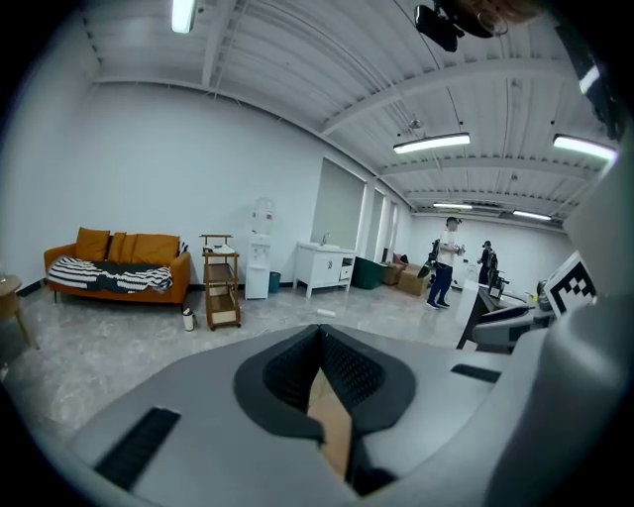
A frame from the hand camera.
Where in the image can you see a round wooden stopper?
no round wooden stopper visible
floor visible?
yes
